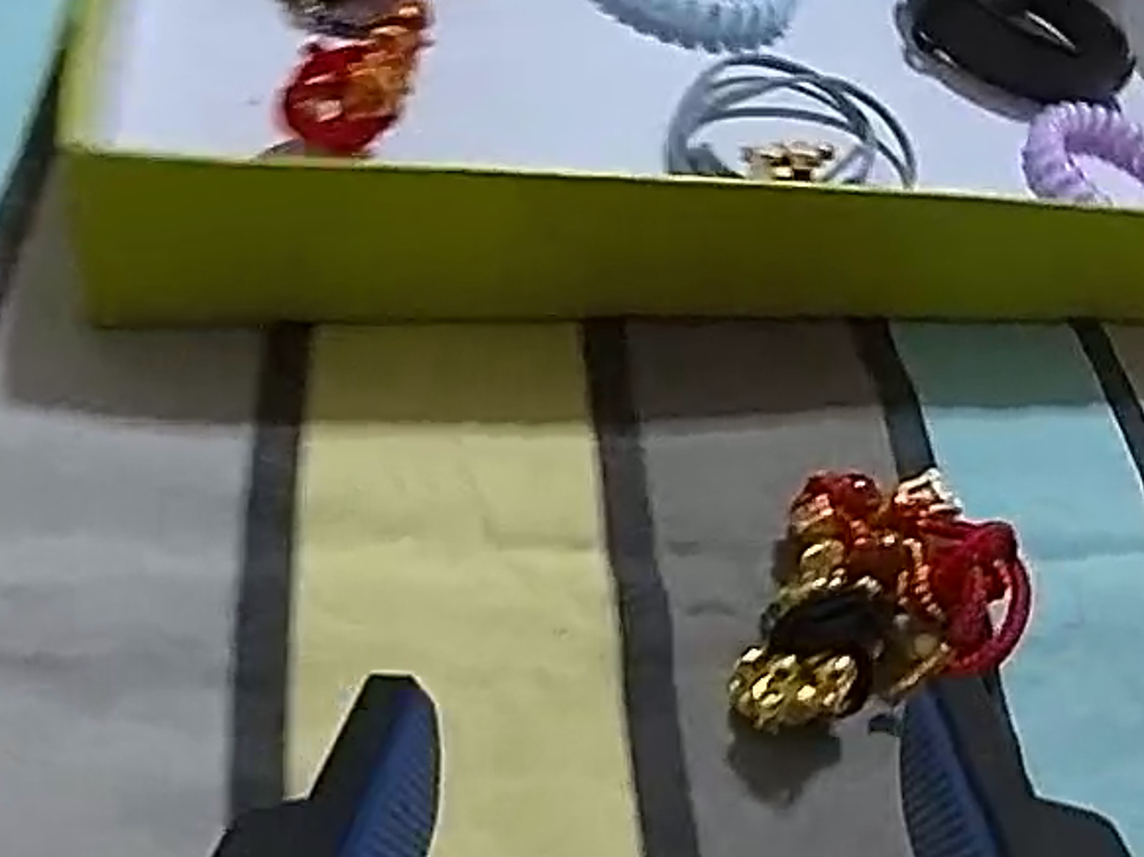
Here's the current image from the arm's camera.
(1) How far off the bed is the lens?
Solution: 0.142 m
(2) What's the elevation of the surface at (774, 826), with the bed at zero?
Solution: 0.000 m
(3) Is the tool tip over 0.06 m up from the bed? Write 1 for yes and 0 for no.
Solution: 0
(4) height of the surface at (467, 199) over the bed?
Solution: 0.027 m
